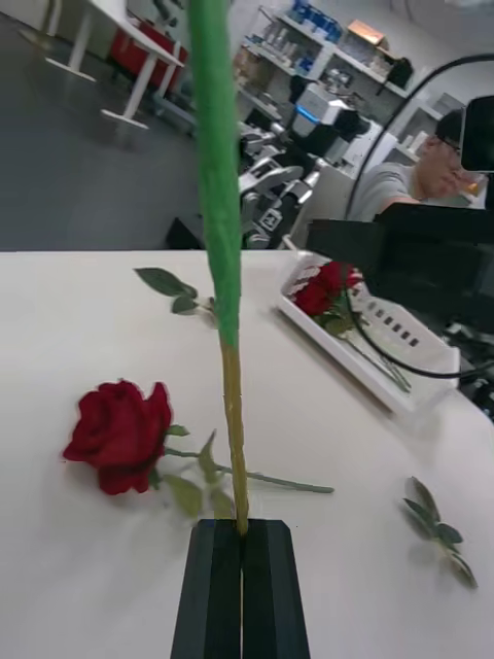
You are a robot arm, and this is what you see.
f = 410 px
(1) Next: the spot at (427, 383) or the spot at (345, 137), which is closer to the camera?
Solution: The spot at (427, 383)
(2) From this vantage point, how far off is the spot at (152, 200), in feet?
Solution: ~10.0 feet
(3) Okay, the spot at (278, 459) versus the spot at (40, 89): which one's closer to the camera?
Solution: The spot at (278, 459)
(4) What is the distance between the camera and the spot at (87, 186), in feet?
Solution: ~8.5 feet
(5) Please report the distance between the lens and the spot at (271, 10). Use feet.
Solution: ~17.3 feet
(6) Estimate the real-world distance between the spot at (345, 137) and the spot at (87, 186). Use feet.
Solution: ~5.3 feet
